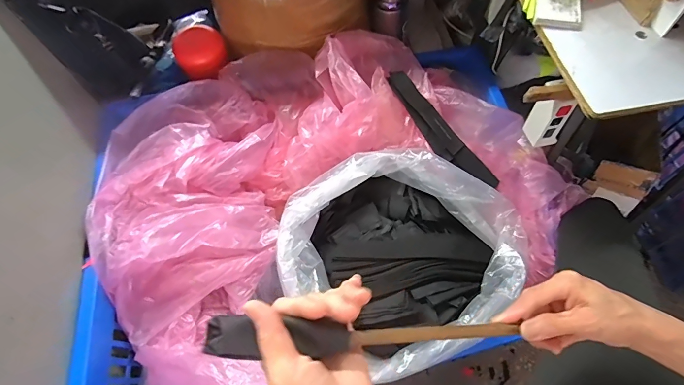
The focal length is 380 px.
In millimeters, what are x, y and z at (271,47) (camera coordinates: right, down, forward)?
(-146, -309, 820)

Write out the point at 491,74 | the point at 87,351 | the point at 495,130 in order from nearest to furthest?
the point at 87,351 → the point at 495,130 → the point at 491,74

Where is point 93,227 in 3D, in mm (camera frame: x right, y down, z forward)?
(-413, 58, 673)

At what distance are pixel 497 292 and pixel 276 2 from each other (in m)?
0.647

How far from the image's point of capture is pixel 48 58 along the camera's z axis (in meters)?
0.681

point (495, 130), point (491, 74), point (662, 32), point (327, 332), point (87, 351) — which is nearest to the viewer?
point (327, 332)

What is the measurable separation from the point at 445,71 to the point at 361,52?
201 mm

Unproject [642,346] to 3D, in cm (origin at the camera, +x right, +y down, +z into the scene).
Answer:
(28.3, 14.5, 32.6)

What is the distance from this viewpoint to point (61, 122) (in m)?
0.699

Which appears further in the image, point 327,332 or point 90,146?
point 90,146

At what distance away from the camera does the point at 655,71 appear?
1.488 ft

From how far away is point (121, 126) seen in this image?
0.779 metres

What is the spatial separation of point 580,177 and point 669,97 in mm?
267

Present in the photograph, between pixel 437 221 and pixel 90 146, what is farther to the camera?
pixel 90 146

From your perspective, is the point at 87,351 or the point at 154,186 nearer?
the point at 87,351

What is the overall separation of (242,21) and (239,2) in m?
0.049

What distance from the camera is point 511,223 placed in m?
0.618

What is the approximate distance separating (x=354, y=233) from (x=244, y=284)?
0.796 feet

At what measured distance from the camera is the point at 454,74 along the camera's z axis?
0.823m

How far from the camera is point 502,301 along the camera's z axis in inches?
21.86

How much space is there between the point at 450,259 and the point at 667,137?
77.1 cm

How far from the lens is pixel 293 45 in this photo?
79.7 cm

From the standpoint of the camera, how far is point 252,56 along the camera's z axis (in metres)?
0.835
